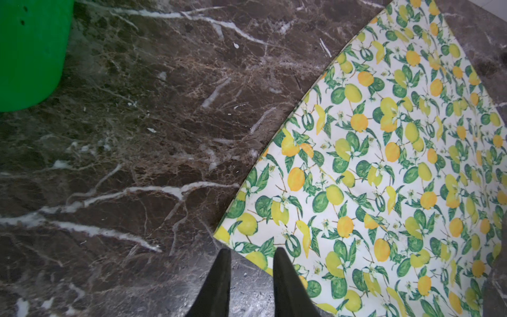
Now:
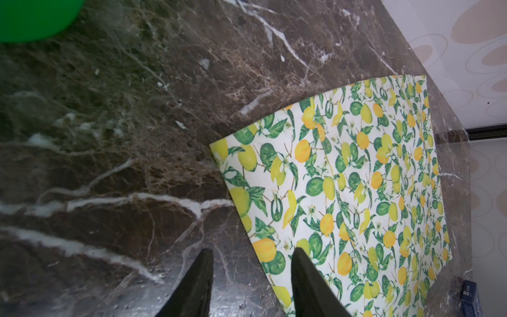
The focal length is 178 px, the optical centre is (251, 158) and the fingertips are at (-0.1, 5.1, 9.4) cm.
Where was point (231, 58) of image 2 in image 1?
[185, 63]
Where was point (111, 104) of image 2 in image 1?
[98, 128]
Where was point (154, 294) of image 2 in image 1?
[155, 260]
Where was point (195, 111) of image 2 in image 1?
[161, 116]
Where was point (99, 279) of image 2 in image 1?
[114, 250]
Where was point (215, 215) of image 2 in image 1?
[195, 195]
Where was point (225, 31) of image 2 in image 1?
[175, 42]
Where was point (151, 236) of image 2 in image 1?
[145, 218]
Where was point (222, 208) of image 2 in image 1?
[200, 189]
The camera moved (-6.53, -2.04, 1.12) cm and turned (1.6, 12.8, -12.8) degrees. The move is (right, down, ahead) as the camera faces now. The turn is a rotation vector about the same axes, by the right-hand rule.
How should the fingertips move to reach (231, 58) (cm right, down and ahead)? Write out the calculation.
Same point in image 1: (185, 63)
Lens distortion: small
With the camera's turn undone = (185, 63) rotated by (-1.6, -12.8, 12.8) degrees = (162, 42)
Parallax in x = 162 − 231 = -69 px
Pixels from centre = 162 − 251 = -89 px
Depth = (focal length × move right − pixels from centre × move ahead) ÷ parallax = (178 × (-6.53) − (-89) × 1.12) ÷ (-69) = (-1162.34 − (-99.68)) ÷ (-69) = -1062.66 ÷ (-69) = 15.4 cm
Right of the camera ≈ -1.7 cm
Down from the camera ≈ -8.1 cm
Offset = (right, down, depth) − fingertips = (-1.7, -8.1, 15.4) − (-0.1, 5.1, 9.4) = (-1.6, -13.2, 6.0) cm
If I closed now, would that point be between the fingertips? no
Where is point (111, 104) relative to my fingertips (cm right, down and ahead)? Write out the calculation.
Same point in image 1: (98, 128)
Lens distortion: small
With the camera's turn undone = (98, 128) rotated by (-1.6, -12.8, 12.8) degrees = (27, 79)
Parallax in x = 27 − 111 = -84 px
Pixels from centre = 27 − 251 = -224 px
Depth = (focal length × move right − pixels from centre × move ahead) ÷ parallax = (178 × (-6.53) − (-224) × 1.12) ÷ (-84) = (-1162.34 − (-250.88)) ÷ (-84) = -911.46 ÷ (-84) = 10.9 cm
Right of the camera ≈ -8.6 cm
Down from the camera ≈ -3.1 cm
Offset = (right, down, depth) − fingertips = (-8.6, -3.1, 10.9) − (-0.1, 5.1, 9.4) = (-8.5, -8.2, 1.5) cm
If I closed now, would that point be between the fingertips? no
